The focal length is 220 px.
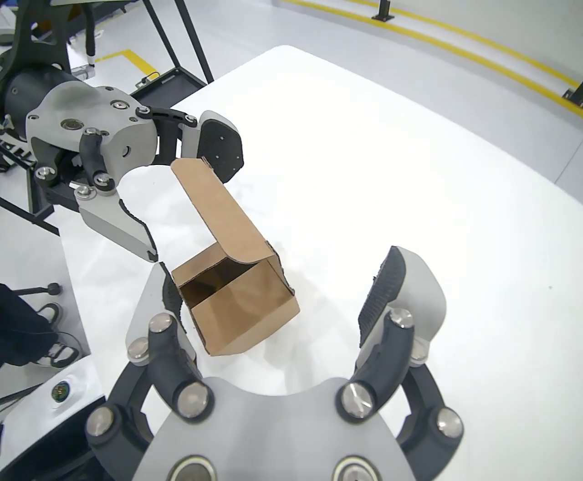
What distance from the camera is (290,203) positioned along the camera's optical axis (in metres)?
0.31

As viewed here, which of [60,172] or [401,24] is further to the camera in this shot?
[401,24]

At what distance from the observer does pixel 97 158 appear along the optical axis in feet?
0.41

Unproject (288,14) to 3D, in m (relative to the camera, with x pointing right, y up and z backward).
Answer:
(0.075, 2.110, -1.831)

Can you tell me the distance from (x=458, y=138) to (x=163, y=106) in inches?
38.05

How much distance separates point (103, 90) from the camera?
0.15m

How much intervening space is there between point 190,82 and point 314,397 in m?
1.14

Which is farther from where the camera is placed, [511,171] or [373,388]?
[511,171]

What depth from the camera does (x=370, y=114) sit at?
1.134 ft

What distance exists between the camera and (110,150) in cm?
13.7

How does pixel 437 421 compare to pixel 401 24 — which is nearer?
pixel 437 421

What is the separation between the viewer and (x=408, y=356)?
6.7 centimetres

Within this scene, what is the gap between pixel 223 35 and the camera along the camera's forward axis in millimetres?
1866

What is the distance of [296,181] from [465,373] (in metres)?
0.29

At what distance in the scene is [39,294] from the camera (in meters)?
1.06

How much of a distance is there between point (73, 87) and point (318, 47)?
200.8 cm

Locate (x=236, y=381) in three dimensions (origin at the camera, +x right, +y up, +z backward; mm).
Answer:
(-46, -142, -230)

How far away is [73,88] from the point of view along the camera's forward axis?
13.3 cm

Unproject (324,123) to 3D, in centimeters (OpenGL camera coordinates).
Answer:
(7.0, 19.9, -35.4)

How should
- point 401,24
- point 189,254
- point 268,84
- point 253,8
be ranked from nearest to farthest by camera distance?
point 189,254
point 268,84
point 401,24
point 253,8

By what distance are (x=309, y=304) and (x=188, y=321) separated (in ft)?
0.47

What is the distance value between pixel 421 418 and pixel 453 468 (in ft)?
0.68

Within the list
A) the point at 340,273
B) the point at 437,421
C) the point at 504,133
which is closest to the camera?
the point at 437,421
